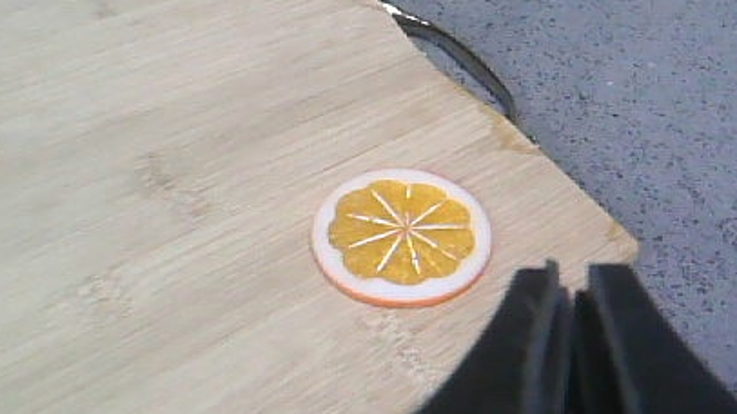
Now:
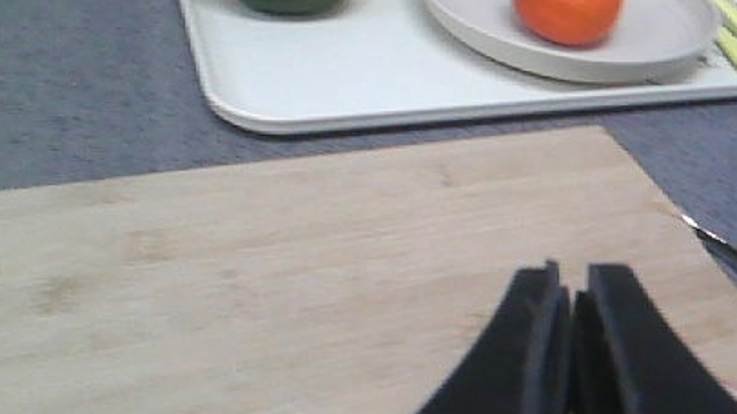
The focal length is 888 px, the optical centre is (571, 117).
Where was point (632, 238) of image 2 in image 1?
[327, 39]
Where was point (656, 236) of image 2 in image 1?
[353, 33]
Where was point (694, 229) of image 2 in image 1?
[395, 17]
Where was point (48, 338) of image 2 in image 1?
out of view
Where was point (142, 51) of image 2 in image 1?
out of view
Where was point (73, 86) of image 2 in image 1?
out of view
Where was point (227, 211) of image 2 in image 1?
out of view
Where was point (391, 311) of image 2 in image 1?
[47, 167]
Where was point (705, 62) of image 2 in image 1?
out of view
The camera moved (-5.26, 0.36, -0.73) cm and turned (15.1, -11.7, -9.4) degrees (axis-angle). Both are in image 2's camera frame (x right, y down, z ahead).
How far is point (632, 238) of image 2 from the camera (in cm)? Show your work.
In image 1: (327, 39)
Lens distortion: small
With the camera's turn undone = (327, 39) rotated by (-15.1, 11.7, 9.4) degrees = (510, 250)
Disparity in x = 510 - 632 = -122 px
Pixels from centre = 510 - 571 = -61 px
Depth = (focal length * move right - pixels from centre * move ahead) / disparity = (888 * (-5.26) - (-61) * (-0.73)) / (-122) = (-4670.88 - 44.53) / (-122) = -4715.41 / (-122) = 38.7 cm
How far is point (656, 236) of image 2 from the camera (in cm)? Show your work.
In image 1: (353, 33)
Lens distortion: small
With the camera's turn undone = (353, 33) rotated by (-15.1, 11.7, 9.4) degrees = (535, 248)
Disparity in x = 535 - 656 = -121 px
Pixels from centre = 535 - 571 = -36 px
Depth = (focal length * move right - pixels from centre * move ahead) / disparity = (888 * (-5.26) - (-36) * (-0.73)) / (-121) = (-4670.88 - 26.28) / (-121) = -4697.16 / (-121) = 38.8 cm
